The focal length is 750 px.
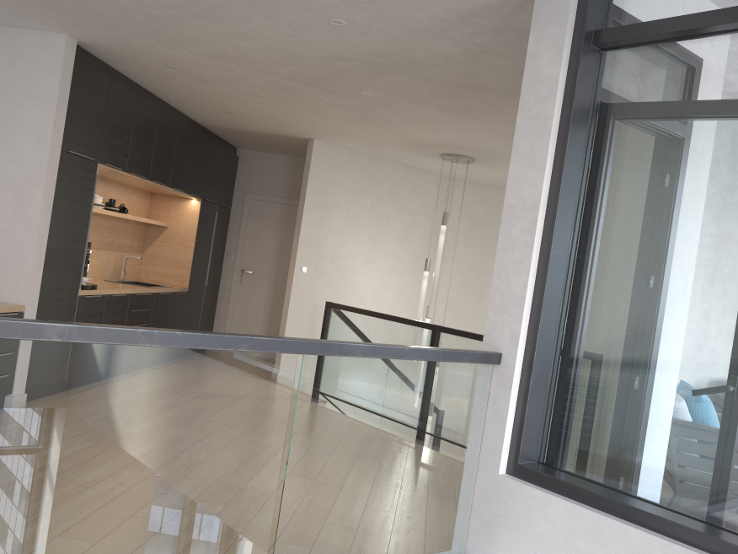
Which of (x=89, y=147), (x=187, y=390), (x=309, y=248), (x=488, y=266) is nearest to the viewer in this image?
(x=187, y=390)

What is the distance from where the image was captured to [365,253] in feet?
29.0

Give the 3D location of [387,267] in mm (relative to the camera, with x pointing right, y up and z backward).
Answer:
(222, 112, -9075)

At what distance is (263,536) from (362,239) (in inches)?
252

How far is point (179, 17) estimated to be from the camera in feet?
14.9

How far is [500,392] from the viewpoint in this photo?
10.4 feet

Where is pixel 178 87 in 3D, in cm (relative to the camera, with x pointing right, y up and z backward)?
(-167, 166, -661)

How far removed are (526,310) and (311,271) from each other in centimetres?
541

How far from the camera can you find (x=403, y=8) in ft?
12.4

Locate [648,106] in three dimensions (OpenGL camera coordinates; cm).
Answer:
(112, 68, -296)

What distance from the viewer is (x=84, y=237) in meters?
6.10

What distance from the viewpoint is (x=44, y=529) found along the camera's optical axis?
6.82ft

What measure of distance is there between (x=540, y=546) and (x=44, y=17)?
4494 mm

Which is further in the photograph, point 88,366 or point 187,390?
point 187,390

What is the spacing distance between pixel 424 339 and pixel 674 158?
3.67 m

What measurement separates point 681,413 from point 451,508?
1.01 meters

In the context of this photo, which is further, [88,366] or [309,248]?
[309,248]

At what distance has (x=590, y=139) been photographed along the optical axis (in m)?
3.16

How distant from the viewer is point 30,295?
17.8ft

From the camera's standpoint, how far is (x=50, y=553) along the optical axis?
2094 millimetres

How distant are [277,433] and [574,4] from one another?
2.13m

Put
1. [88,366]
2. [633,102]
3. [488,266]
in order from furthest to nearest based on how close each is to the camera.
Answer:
[488,266] → [633,102] → [88,366]

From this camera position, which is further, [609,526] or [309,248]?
[309,248]
